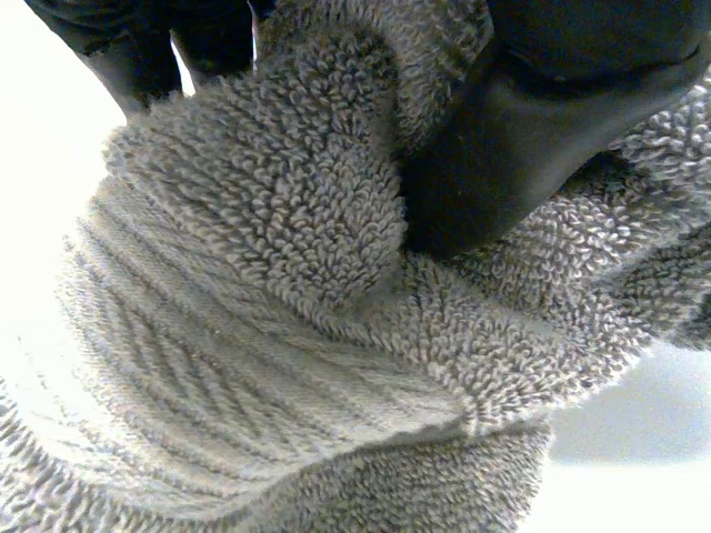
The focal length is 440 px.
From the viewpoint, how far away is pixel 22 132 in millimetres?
461

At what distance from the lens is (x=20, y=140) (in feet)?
1.51

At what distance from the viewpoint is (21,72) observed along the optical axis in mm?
451

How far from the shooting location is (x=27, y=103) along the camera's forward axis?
0.46m
